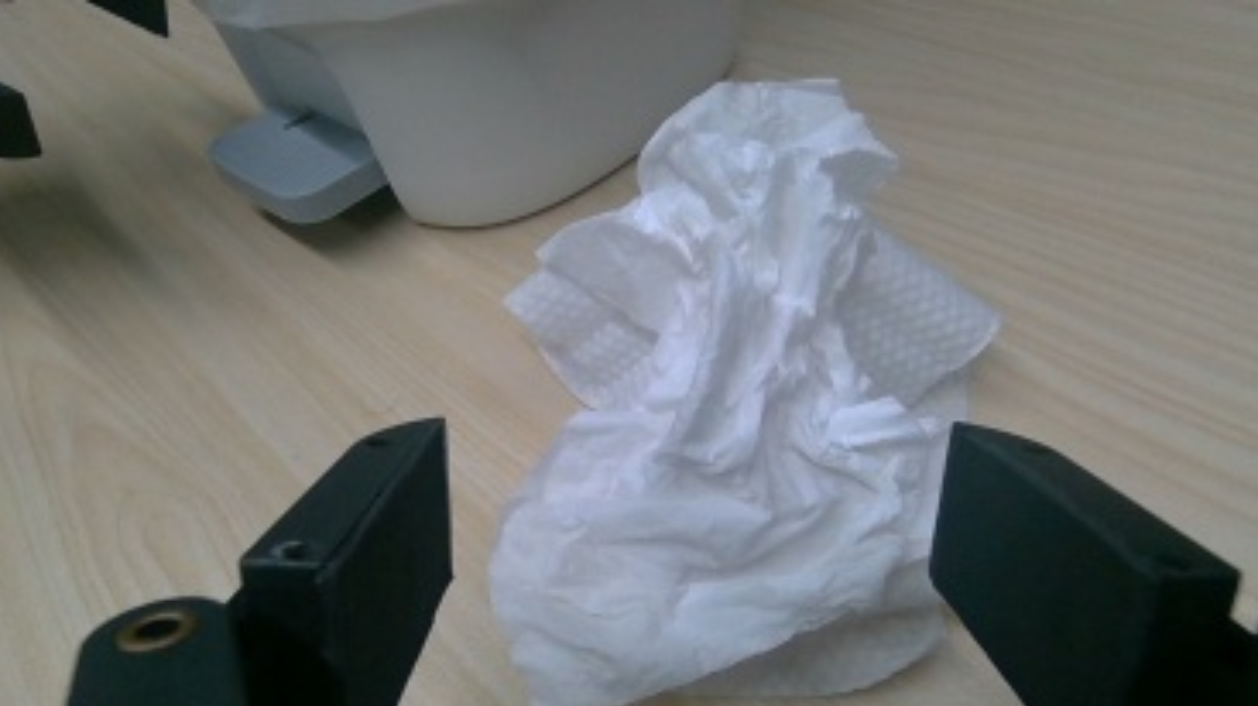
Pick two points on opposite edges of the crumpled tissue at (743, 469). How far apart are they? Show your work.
Physical size ≈ 13.4 cm
Endpoints: (729, 695), (768, 82)
Apparent size = √((768 − 729)² + (695 − 82)²) = 614 px
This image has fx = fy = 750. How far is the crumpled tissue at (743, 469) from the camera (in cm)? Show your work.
Depth = focal length × physical size / apparent size = 750 × 13.4 / 614 = 16.4 cm
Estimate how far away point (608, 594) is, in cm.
14.1
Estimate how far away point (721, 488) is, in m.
0.146
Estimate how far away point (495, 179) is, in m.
0.246
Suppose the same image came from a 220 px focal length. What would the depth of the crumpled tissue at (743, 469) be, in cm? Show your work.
Depth = focal length × physical size / apparent size = 220 × 13.4 / 614 = 4.8 cm
